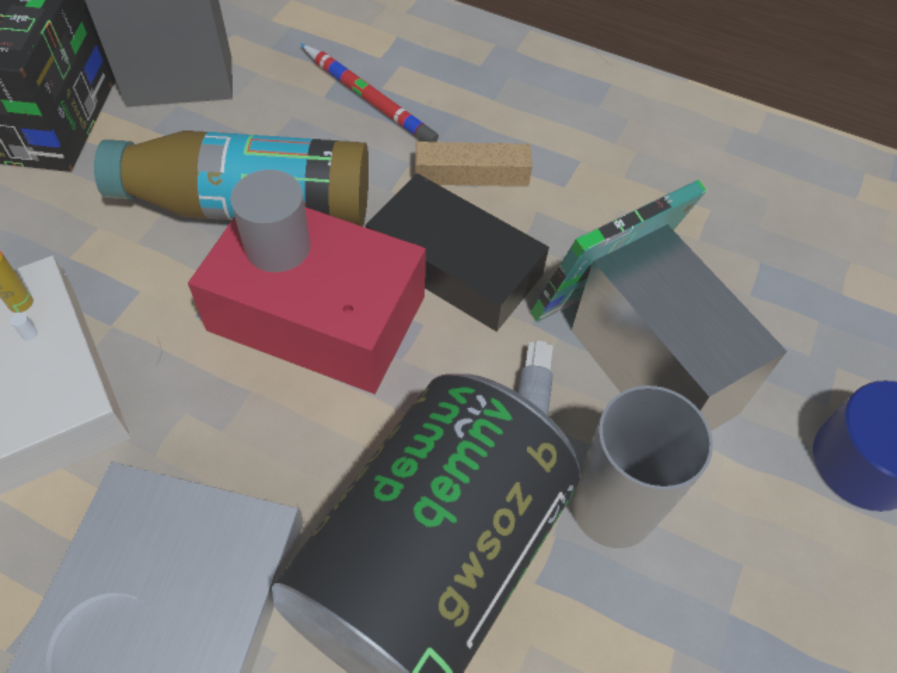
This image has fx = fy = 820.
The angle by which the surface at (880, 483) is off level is 90°.
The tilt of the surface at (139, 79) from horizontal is 90°.
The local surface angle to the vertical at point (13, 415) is 90°.
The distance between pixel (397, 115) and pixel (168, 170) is 13.8 cm.
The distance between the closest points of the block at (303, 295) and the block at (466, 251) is 0.4 cm.
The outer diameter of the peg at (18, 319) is 0.7 cm.
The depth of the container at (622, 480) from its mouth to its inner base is 7.2 cm.
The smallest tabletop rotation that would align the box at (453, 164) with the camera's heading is 86°.
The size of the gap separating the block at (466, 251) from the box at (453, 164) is 1.3 cm.
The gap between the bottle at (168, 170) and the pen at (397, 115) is 4.4 cm.
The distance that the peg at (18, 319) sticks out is 1.2 cm.
